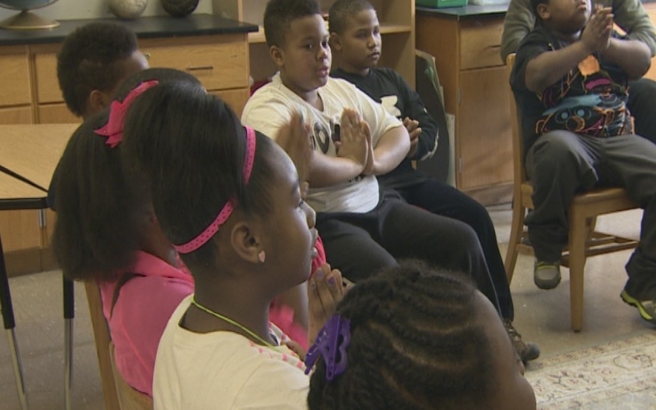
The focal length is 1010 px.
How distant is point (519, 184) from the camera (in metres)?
3.33

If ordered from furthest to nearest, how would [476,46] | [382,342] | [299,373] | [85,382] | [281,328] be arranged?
[476,46] → [85,382] → [281,328] → [299,373] → [382,342]

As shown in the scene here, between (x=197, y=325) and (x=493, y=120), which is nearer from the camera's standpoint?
(x=197, y=325)

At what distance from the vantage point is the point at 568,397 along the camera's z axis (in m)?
2.69

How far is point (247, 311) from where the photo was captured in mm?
1260

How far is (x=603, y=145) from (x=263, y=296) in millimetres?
2194

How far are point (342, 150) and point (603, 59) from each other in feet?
3.86

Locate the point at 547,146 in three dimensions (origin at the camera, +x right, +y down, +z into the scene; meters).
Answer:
(0.69, -0.19, 3.15)

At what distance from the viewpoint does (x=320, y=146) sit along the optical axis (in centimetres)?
265

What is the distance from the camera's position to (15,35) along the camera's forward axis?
362 cm

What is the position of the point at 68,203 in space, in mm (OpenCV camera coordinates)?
(-386, -2, 1526)

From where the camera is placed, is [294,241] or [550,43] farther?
[550,43]

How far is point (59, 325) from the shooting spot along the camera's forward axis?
10.9 ft

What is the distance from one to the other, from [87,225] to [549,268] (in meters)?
2.02

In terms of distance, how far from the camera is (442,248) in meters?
2.70

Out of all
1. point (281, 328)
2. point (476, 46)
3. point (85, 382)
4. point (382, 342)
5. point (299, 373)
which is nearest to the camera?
point (382, 342)

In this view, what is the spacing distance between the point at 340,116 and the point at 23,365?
4.05 ft

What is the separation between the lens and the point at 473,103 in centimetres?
437

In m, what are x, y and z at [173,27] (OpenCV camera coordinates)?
(-0.59, -0.67, 3.85)

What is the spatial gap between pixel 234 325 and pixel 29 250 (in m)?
2.81

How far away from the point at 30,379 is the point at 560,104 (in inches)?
72.6

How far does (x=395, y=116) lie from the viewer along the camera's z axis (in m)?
3.01

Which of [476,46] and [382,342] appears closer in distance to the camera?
[382,342]
